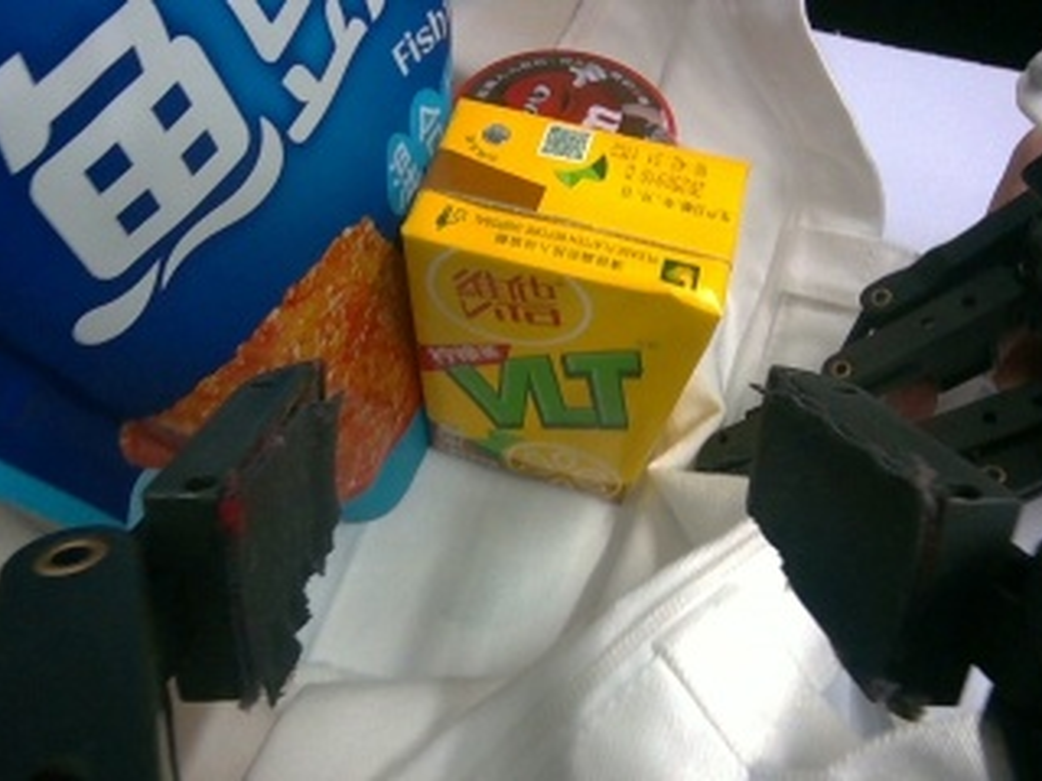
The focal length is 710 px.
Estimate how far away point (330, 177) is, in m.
0.130
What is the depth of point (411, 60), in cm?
15.0
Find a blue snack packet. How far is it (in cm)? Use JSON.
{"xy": [83, 196], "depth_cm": 9.0}
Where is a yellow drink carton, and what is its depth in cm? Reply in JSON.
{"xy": [564, 307], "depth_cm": 14.3}
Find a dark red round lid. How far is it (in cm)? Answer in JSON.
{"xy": [571, 82], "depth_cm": 20.4}
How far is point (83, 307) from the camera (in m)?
0.097
